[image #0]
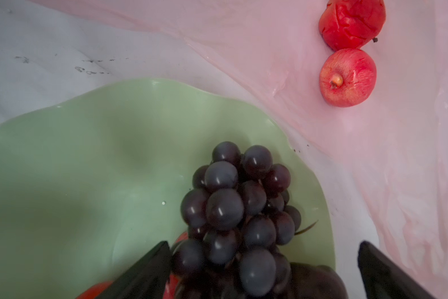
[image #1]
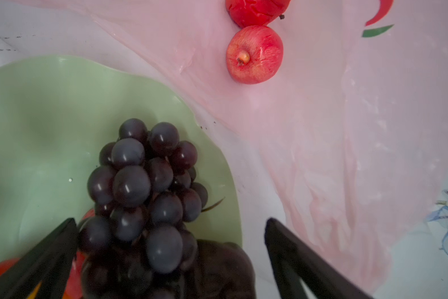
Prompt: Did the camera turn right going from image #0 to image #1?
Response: yes

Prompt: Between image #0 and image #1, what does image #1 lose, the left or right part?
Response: left

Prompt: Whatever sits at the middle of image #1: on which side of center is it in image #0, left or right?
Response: right

